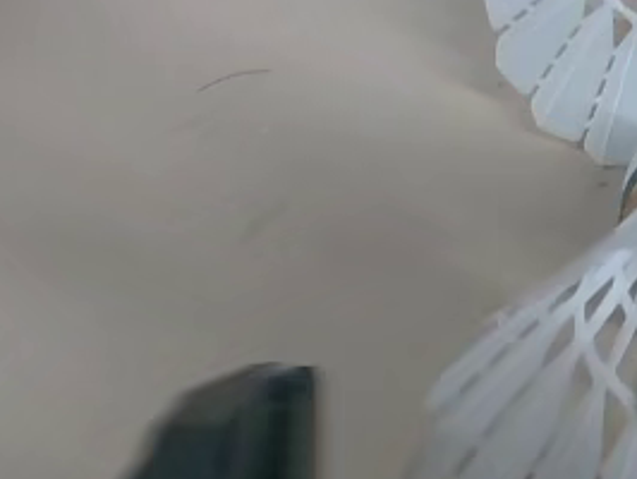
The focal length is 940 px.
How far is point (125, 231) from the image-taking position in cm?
14.0

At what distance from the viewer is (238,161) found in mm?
150

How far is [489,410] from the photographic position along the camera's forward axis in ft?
0.351

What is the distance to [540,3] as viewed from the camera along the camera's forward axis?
0.540ft

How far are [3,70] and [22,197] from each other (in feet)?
0.114

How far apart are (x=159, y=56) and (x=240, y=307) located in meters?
0.062

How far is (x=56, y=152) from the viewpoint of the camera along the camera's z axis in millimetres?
154

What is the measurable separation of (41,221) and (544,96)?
0.274 feet

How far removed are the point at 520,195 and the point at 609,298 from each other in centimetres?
3.3

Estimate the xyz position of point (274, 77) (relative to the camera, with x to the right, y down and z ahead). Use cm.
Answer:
(-0.7, -2.8, 16.5)

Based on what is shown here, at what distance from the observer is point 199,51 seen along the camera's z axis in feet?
0.562

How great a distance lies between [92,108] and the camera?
16.1 centimetres

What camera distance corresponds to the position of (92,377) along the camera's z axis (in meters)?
0.120

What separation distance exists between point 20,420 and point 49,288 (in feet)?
0.072

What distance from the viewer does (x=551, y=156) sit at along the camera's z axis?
0.510ft

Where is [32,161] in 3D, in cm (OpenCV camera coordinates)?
(-4.5, -1.2, 15.2)

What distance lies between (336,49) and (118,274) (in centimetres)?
6.2

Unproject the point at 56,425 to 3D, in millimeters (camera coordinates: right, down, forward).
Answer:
(-32, 23, 115)
